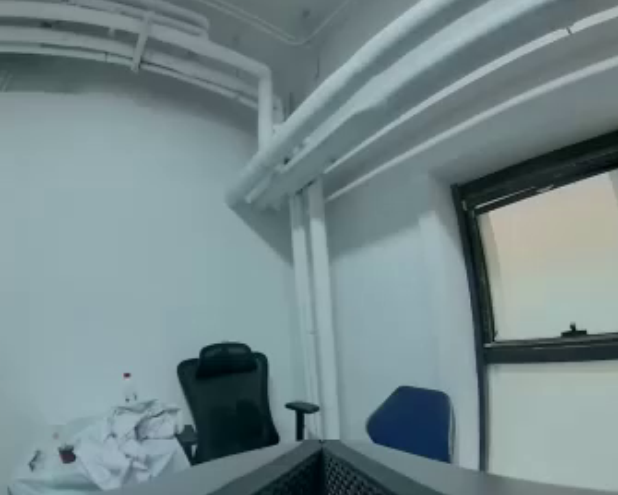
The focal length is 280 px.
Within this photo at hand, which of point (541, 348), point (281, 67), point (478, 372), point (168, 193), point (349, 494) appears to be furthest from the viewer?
point (281, 67)

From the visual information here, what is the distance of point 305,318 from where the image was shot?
154.7 centimetres

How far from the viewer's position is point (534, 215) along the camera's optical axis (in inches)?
44.74

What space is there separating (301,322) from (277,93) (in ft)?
5.514

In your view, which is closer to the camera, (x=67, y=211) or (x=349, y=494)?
(x=349, y=494)

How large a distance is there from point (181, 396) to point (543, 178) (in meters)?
2.111

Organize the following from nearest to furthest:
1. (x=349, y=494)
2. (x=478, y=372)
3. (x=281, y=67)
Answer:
1. (x=349, y=494)
2. (x=478, y=372)
3. (x=281, y=67)

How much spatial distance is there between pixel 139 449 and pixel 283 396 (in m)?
1.093

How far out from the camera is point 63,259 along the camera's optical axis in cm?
112.9

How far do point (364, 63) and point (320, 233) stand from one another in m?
0.871

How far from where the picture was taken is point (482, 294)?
1.227 metres

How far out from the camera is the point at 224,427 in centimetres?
121.5

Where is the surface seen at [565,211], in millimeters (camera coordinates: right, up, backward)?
(1154, 218, -1020)

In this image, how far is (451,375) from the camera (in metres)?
1.038

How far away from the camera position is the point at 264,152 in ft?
4.673

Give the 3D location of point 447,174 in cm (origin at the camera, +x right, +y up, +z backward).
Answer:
(67.4, 37.8, -131.1)

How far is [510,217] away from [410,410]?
3.443ft

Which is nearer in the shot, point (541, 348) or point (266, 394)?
point (541, 348)

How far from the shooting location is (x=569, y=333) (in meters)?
0.924

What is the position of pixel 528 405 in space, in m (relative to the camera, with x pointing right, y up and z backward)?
(1.047, -0.695, -0.964)

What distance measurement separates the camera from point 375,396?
52.60 inches

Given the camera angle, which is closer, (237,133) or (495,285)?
(495,285)

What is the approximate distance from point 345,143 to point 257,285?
1006mm
